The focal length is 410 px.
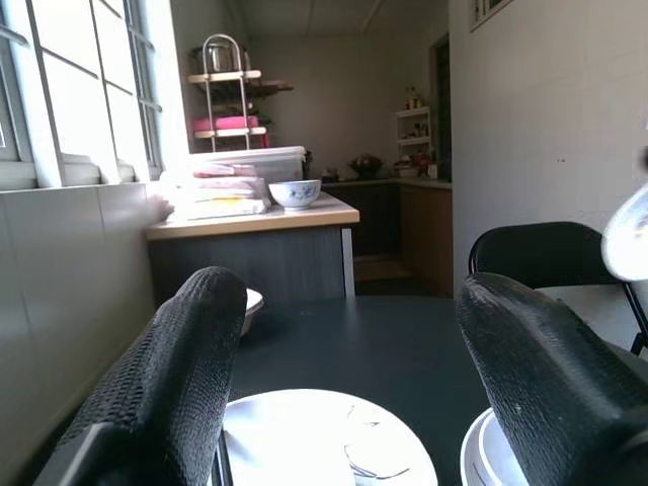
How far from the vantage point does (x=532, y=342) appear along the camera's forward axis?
2.80 inches

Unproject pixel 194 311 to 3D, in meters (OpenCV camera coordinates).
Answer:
(-0.025, 0.013, 0.077)

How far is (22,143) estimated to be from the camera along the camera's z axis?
1.960 feet

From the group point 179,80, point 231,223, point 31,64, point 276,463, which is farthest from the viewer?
point 179,80

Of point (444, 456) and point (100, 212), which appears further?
point (100, 212)

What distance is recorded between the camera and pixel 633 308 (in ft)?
3.394

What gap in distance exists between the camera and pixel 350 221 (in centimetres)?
82.9

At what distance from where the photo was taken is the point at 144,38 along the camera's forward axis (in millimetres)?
1062

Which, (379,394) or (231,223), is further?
(231,223)

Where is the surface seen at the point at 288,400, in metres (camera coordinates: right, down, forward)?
(-0.041, 0.155, 0.397)

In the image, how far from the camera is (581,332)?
0.067m

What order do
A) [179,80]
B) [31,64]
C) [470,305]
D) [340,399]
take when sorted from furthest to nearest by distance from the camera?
[179,80] > [31,64] > [340,399] > [470,305]

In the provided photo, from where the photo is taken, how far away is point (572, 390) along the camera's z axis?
0.061 m

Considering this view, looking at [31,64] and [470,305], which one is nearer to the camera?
[470,305]

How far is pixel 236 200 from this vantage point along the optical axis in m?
0.878

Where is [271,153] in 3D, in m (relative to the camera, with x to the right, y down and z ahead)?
(-0.142, -0.213, 1.003)

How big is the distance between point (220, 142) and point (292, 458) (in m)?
1.062

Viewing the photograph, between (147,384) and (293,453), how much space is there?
1.007ft

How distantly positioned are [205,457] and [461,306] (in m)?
0.066

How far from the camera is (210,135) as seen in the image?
1.197 m

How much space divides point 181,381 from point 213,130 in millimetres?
1227

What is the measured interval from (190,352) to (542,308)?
0.204 feet

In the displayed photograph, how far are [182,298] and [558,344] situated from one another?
0.068 metres
